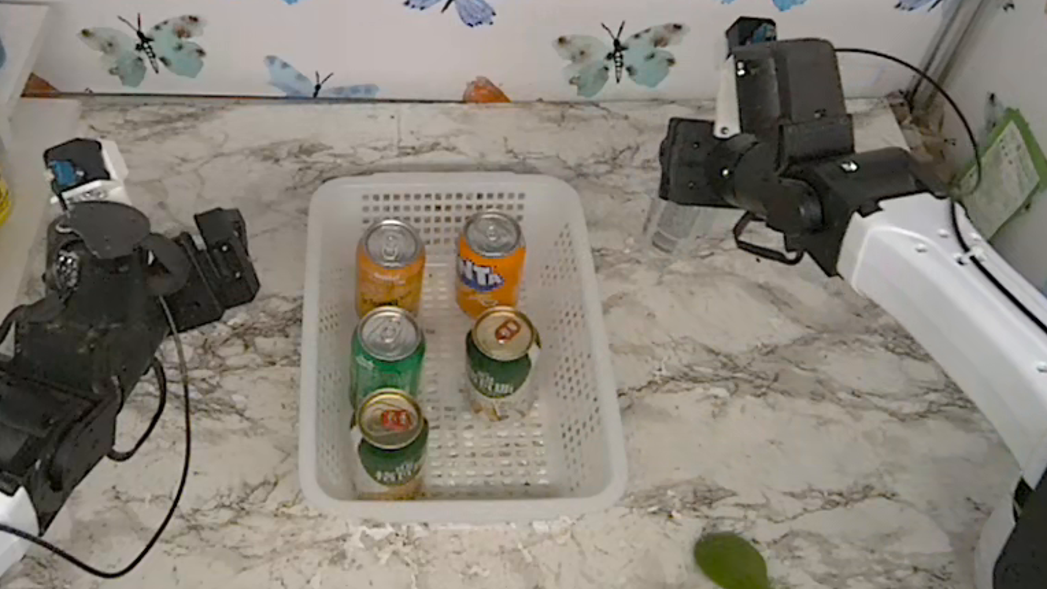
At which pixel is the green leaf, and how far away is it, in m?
(728, 555), 0.878 m
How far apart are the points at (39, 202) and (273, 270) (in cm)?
27.1
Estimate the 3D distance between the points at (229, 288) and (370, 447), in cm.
20.8
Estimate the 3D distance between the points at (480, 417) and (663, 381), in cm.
19.0
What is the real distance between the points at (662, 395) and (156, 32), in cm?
68.7
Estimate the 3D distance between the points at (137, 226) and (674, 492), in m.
0.584
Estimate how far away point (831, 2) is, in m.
1.152
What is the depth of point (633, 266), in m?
1.085
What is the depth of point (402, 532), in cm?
90.1
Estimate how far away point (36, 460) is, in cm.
51.9
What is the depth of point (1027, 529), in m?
0.484
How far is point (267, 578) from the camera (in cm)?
87.6
